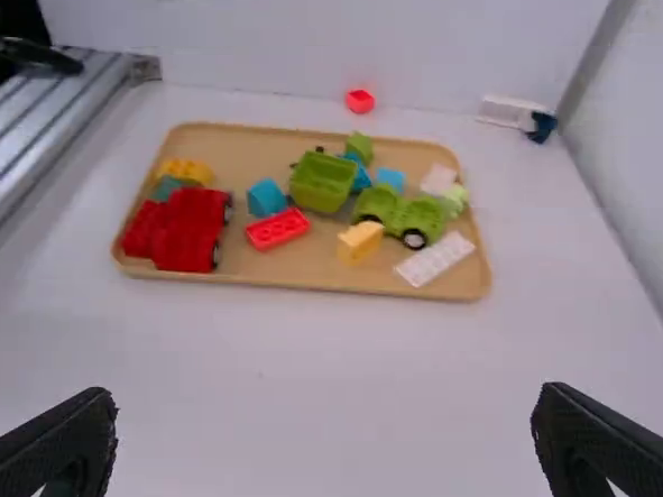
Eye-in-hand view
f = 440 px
### Find which of pixel <160, 157> and pixel <548, 58> lies farther from the camera.
Pixel <548, 58> is the more distant one.

### Depth ordering question: pixel <534, 33> in front of pixel <496, 294> relative to the camera?
No.

### Let me know the depth of pixel <590, 352>. Give it in inches.
Roughly 16.1 inches from the viewpoint.

